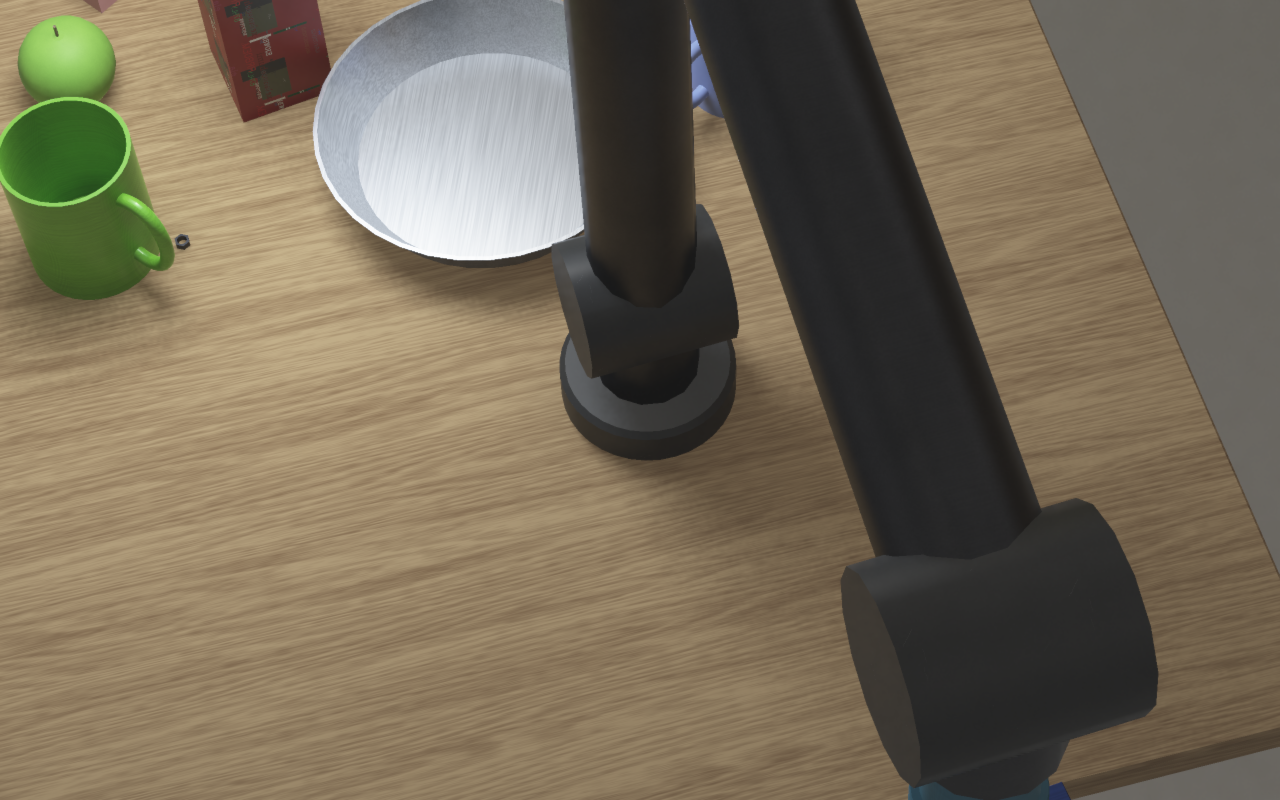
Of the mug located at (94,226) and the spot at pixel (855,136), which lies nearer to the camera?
the spot at pixel (855,136)

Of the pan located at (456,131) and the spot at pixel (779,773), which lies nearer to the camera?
the spot at pixel (779,773)

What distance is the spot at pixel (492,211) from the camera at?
1.86 m

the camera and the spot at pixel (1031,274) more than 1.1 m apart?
yes

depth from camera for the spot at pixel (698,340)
1.67 m

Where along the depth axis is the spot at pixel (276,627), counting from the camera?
1.70 m

